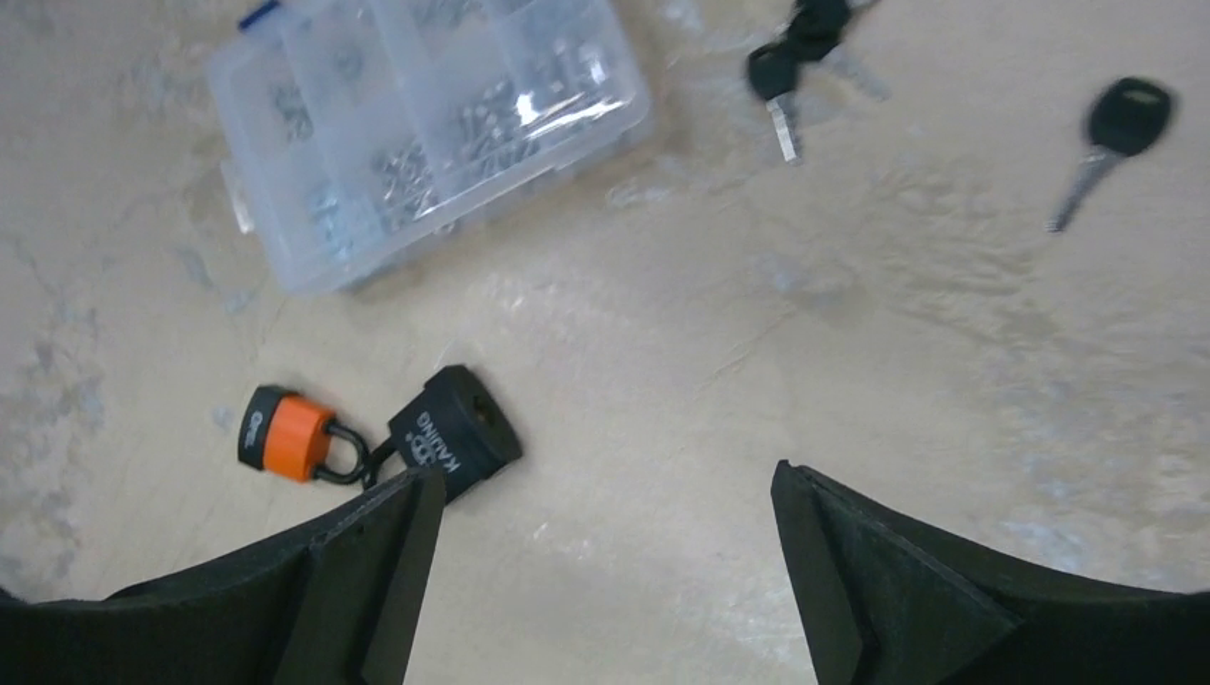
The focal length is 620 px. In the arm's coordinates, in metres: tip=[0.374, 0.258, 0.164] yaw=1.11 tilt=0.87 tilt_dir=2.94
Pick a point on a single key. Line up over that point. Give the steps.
Single key: at (1120, 122)
Where the gripper would land: (700, 412)
Error right in the image ≈ 0.165 m
Error up in the image ≈ 0.117 m
Image right, in the arm's axes = (cos(yaw), sin(yaw)) = (cos(1.11), sin(1.11)) = (0.445, 0.896)
Image up, in the arm's axes = (-sin(yaw), cos(yaw)) = (-0.896, 0.445)
Move = error right × image right + error up × image up = 0.165 × (0.445, 0.896) + 0.117 × (-0.896, 0.445) = (-0.031, 0.200) m
New position = tip + move = (0.374, 0.258) + (-0.031, 0.200) = (0.343, 0.458) m
Length of the move = √((-0.031)² + 0.200²) = 0.202 m
Lined up before the move (within 0.02 m)? 0.202 ≥ 0.02, so no
